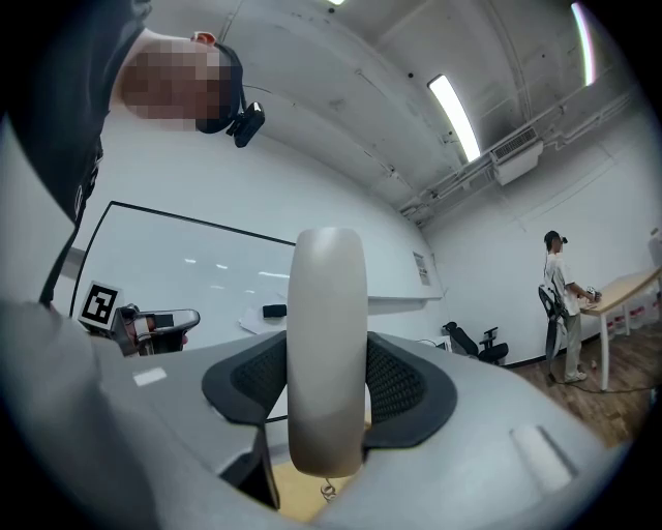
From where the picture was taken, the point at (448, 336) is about 1.31 meters away.
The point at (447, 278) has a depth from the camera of 2.59 meters.
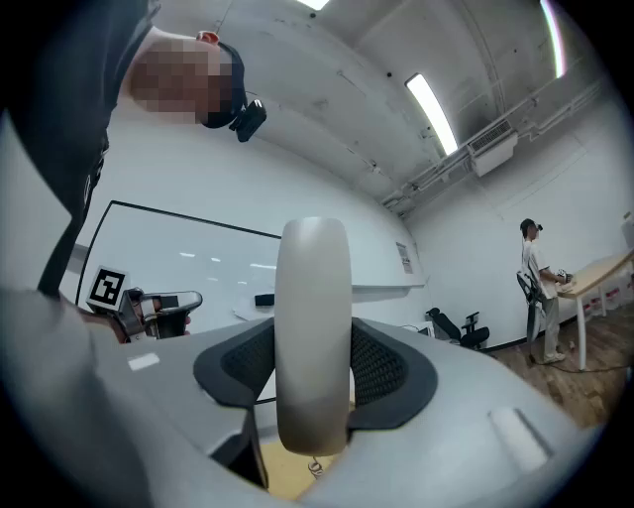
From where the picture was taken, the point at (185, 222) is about 0.64 meters away.
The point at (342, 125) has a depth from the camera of 1.67 meters.
